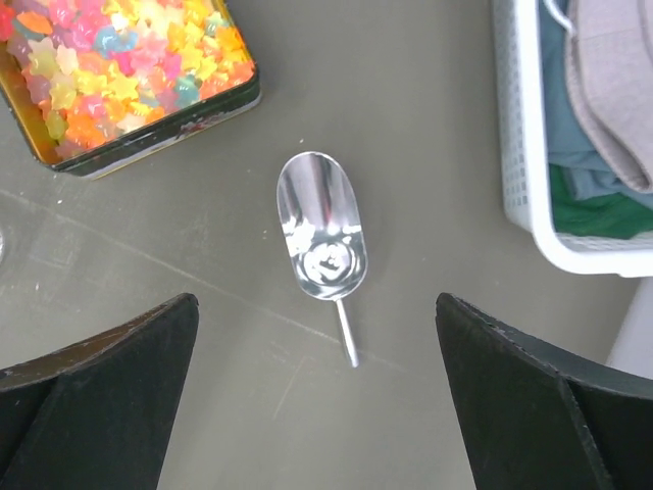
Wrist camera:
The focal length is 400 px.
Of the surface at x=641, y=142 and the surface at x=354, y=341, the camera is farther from the surface at x=354, y=341.
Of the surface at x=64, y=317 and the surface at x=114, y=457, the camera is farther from the surface at x=64, y=317.
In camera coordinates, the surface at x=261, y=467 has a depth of 34.7cm.
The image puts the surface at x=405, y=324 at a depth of 35.7cm.
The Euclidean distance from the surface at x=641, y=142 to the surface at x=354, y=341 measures 26.0cm.
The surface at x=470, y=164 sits 36.0cm from the camera.
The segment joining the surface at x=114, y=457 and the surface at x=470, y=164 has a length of 34.7cm.
